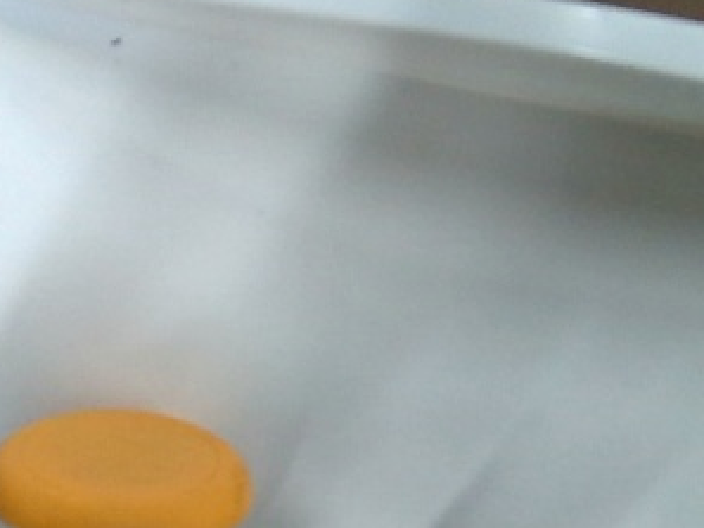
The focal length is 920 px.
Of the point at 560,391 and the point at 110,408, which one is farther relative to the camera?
the point at 560,391

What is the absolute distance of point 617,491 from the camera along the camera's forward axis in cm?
17.1

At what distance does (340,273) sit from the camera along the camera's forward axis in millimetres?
150

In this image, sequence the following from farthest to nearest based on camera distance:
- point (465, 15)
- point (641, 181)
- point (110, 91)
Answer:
point (641, 181), point (110, 91), point (465, 15)

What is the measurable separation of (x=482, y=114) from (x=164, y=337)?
6.0 centimetres

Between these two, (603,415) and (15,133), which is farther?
(603,415)

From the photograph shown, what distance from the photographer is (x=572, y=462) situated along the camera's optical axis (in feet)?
0.549

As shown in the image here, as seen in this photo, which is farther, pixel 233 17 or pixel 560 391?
pixel 560 391

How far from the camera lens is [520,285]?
0.158 m

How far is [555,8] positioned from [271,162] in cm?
4.7

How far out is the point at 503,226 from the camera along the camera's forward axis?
15.4 cm

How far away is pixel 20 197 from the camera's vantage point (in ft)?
0.450

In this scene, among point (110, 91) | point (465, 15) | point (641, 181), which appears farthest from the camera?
point (641, 181)

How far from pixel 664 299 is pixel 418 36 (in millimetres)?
72

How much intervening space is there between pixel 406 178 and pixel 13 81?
0.061 m

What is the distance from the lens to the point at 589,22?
11.7 cm

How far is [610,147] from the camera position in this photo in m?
0.153

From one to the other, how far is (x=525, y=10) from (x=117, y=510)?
0.266 ft

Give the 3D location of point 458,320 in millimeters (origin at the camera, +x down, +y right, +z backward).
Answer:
(10, 17, -157)

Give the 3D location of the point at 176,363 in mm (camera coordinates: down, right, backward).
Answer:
(16, -29, -148)

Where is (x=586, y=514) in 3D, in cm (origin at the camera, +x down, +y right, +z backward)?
(4.6, 4.3, -17.1)

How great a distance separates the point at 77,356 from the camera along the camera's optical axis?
14.4 cm

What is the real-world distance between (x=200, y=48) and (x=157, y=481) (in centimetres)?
6.2
